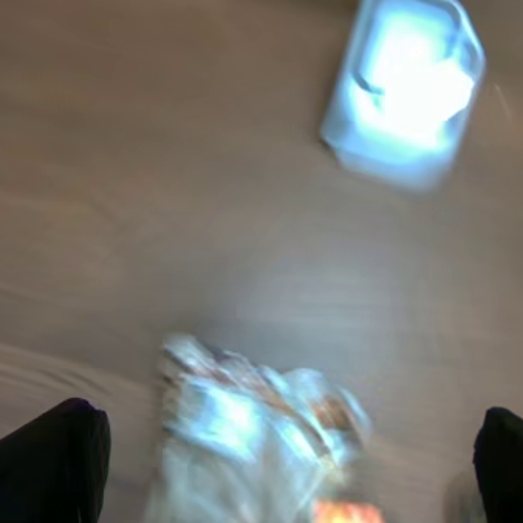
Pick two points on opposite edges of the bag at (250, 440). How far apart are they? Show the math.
True span ≈ 15.7 cm
Edge pixels: (161, 431), (359, 451)
Span in the image = sqrt((359 - 161)^2 + (451 - 431)^2) = 199 px
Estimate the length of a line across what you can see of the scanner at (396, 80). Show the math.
True span ≈ 11.2 cm
Edge pixels: (341, 62), (472, 105)
Span in the image = sqrt((472 - 341)^2 + (105 - 62)^2) = 138 px
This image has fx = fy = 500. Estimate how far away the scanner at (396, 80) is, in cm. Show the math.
Depth = focal length * true span / span in the image = 500 * 11.2 / 138 = 40.6 cm
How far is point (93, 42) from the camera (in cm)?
44.7
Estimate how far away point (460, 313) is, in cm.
44.0
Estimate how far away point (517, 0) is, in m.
0.530
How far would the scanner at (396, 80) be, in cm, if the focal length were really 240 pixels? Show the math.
Depth = focal length * true span / span in the image = 240 * 11.2 / 138 = 19.5 cm
